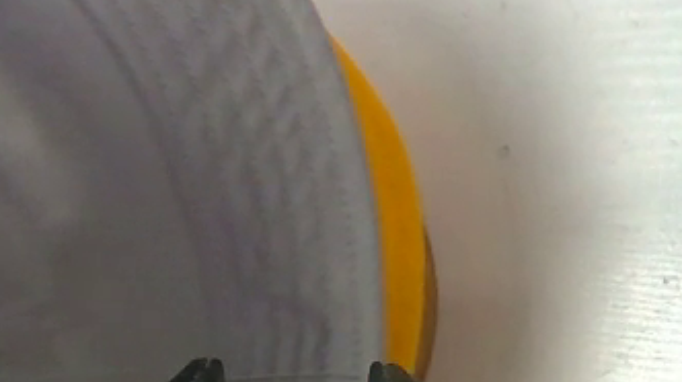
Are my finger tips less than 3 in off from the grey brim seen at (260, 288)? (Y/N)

Y

